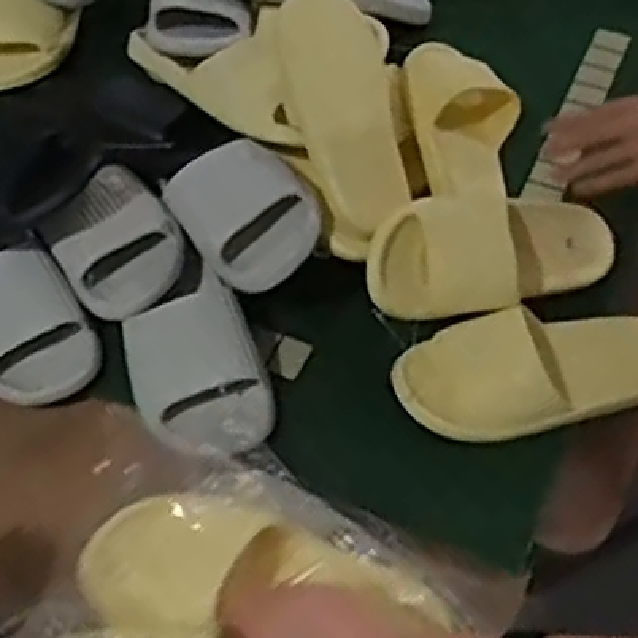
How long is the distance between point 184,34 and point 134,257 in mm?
257

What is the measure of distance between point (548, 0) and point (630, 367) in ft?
2.003

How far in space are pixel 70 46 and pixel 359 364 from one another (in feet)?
1.815

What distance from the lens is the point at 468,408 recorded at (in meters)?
0.832

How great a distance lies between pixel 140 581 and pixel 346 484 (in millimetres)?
226

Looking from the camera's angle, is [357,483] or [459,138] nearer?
[357,483]

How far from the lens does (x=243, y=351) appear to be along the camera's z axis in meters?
0.848

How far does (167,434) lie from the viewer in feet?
2.714

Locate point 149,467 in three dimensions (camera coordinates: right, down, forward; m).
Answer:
(-0.124, 0.108, 0.715)

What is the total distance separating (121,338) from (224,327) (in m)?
0.101

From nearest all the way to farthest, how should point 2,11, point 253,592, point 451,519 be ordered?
point 253,592
point 451,519
point 2,11

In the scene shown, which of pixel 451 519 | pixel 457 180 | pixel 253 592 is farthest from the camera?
pixel 457 180

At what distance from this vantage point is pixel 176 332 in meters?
0.851

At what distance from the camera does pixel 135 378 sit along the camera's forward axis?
0.856 m

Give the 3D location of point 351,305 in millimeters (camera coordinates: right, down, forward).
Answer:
(31, -13, 897)

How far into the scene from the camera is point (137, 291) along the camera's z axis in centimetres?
87.9

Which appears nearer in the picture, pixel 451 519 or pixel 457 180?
pixel 451 519

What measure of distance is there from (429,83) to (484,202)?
184 millimetres

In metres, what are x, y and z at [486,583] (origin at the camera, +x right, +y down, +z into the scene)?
(0.136, 0.213, 0.781)

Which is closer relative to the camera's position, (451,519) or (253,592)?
(253,592)

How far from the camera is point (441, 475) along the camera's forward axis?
32.40 inches

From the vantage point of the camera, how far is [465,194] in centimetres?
89.7

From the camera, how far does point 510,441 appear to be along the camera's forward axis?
32.21 inches
